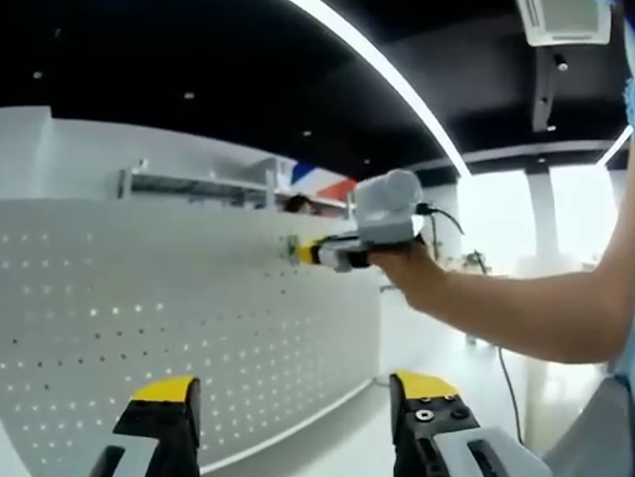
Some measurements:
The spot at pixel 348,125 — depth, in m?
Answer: Depth: 3.316 meters.
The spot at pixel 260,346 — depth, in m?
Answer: Depth: 0.336 meters.
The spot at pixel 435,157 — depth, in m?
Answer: Depth: 4.406 meters.
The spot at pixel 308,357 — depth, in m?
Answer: Depth: 0.404 meters.
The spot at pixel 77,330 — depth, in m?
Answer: Depth: 0.166 meters.
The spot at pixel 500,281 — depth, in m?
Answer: Depth: 0.228 meters.
